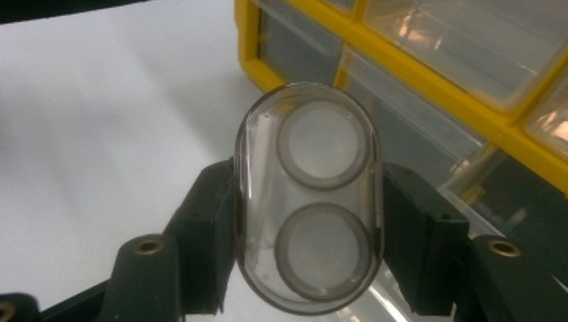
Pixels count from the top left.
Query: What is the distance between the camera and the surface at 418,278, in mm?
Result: about 75 millimeters
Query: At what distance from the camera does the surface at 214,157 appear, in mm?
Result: about 302 millimeters
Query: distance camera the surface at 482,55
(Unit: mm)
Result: about 186 millimeters
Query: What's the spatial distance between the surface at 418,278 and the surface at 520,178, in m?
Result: about 0.168 meters
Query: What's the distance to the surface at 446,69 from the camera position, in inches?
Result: about 8.0 inches
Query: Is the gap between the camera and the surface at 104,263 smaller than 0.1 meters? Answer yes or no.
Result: no
